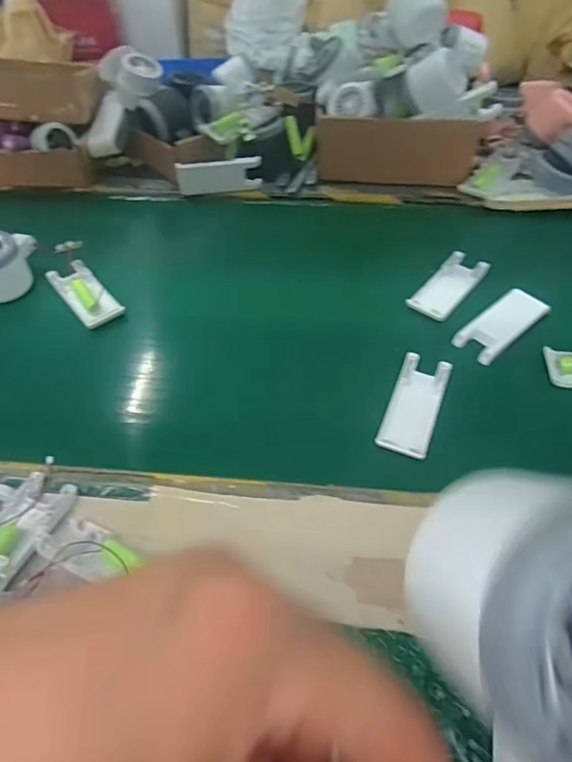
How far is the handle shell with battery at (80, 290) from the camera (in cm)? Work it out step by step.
Edge pixels: (51, 270), (102, 325)
Real size ≈ 7.8 cm
Size in the image = √((102 − 51)² + (325 − 270)²) = 75 px
Focal length ≈ 510 px
Distance = focal length × real size ÷ size in the image = 510 × 7.8 ÷ 75 = 53.0 cm
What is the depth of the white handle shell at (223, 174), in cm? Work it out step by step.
Edge pixels: (177, 186), (261, 179)
Real size ≈ 10.6 cm
Size in the image = √((261 − 177)² + (186 − 179)²) = 84 px
Distance = focal length × real size ÷ size in the image = 510 × 10.6 ÷ 84 = 64.4 cm
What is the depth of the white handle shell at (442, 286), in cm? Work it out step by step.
Edge pixels: (481, 261), (427, 317)
Real size ≈ 8.1 cm
Size in the image = √((481 − 427)² + (317 − 261)²) = 78 px
Distance = focal length × real size ÷ size in the image = 510 × 8.1 ÷ 78 = 53.0 cm
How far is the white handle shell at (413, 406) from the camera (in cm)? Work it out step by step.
Edge pixels: (442, 361), (410, 458)
Real size ≈ 8.7 cm
Size in the image = √((442 − 410)² + (458 − 361)²) = 102 px
Distance = focal length × real size ÷ size in the image = 510 × 8.7 ÷ 102 = 43.5 cm
